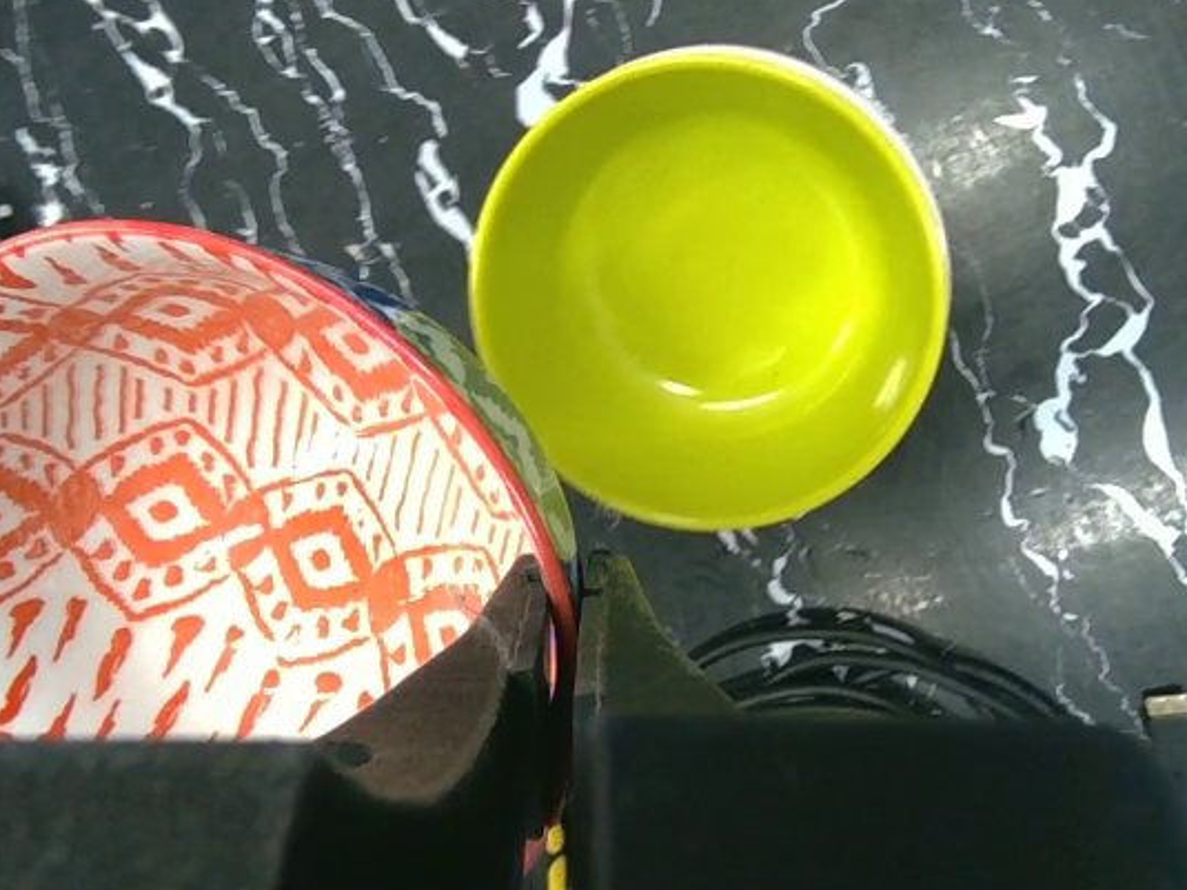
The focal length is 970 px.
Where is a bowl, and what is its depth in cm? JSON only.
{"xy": [713, 280], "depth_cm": 26.4}
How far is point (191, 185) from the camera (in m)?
0.375
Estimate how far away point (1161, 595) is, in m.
0.298
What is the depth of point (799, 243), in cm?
25.6
